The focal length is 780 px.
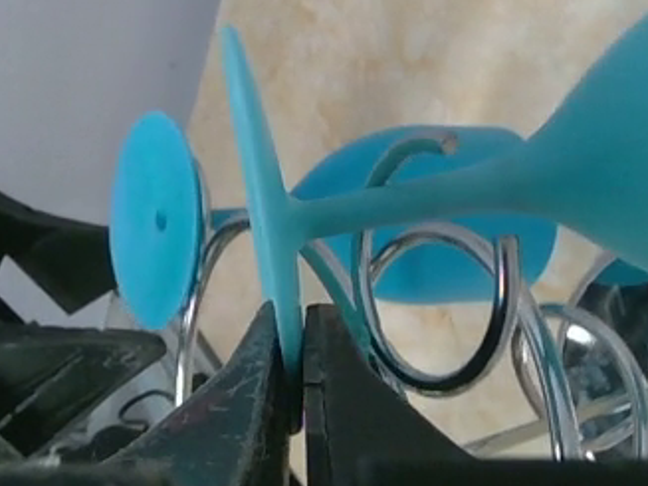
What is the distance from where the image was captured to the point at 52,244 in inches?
16.98

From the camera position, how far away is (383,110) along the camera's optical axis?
0.525 meters

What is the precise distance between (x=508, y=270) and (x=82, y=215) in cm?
71.2

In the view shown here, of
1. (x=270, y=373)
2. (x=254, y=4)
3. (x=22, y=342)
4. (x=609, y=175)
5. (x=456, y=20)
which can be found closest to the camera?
(x=270, y=373)

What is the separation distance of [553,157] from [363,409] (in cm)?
8.0

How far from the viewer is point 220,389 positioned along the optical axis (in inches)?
3.72

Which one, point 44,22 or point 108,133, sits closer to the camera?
point 44,22

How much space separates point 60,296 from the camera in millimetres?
448

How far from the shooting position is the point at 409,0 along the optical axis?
49.8 cm

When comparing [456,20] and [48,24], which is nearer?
[456,20]

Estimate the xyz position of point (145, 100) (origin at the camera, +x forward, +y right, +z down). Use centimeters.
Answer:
(79.3, -18.4, -14.7)

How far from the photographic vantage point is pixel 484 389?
46.7 centimetres

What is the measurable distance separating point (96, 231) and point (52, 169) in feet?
1.272

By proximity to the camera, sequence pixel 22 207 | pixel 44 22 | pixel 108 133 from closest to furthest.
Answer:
pixel 22 207
pixel 44 22
pixel 108 133

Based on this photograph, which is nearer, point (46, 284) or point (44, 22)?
point (46, 284)

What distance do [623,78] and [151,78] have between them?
0.691 metres

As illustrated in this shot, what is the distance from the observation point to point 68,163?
79.2cm

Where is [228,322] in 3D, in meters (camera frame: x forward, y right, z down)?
(0.713, -0.086, 0.071)

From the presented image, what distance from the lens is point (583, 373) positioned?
0.375 m

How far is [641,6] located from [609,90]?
25.9 cm

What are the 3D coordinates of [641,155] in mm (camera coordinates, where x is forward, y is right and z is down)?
(140, 58, -16)

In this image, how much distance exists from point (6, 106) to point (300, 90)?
30.5 cm

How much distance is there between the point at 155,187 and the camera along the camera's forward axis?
0.266 meters
